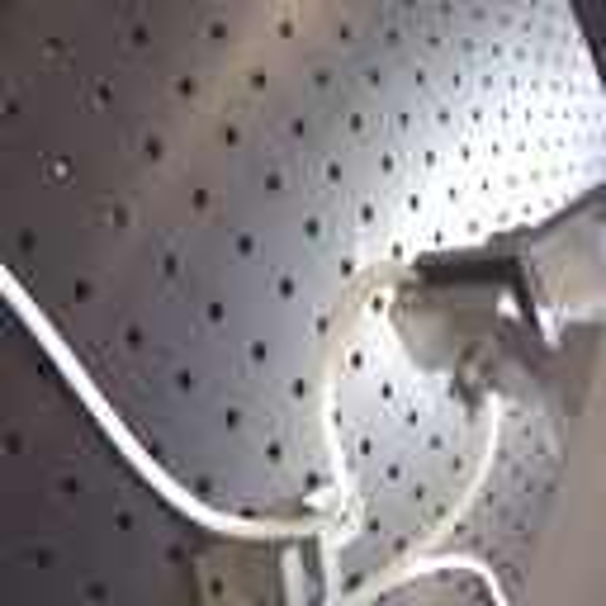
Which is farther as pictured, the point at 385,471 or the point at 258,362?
the point at 385,471

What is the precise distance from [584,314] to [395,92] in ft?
0.853

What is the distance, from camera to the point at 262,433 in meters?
0.215

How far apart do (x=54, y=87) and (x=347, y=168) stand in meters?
0.137

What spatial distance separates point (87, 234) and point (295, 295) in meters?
0.093

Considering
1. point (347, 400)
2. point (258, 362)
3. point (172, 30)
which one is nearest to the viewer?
point (172, 30)

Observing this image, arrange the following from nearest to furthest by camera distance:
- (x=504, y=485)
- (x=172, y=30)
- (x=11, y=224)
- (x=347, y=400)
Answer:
1. (x=11, y=224)
2. (x=172, y=30)
3. (x=347, y=400)
4. (x=504, y=485)

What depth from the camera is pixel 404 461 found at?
0.267 m

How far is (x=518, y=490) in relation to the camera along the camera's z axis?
339mm

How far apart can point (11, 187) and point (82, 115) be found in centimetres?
3.3

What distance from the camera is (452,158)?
28.3 centimetres

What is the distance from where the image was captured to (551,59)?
1.181 ft

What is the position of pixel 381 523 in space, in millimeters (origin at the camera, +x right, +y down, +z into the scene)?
(40, 88, 258)

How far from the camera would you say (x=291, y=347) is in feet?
0.728

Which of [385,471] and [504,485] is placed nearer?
[385,471]

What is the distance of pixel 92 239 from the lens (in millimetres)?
171

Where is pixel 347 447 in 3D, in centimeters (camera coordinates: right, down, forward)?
(2.0, 5.2, 24.2)

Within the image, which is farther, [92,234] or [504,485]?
[504,485]

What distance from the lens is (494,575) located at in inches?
12.94

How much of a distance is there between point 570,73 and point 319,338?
31.9cm

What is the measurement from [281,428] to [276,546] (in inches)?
1.67

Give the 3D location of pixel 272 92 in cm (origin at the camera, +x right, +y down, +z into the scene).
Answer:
(-1.6, -7.1, 21.2)

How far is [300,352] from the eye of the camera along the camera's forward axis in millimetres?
225
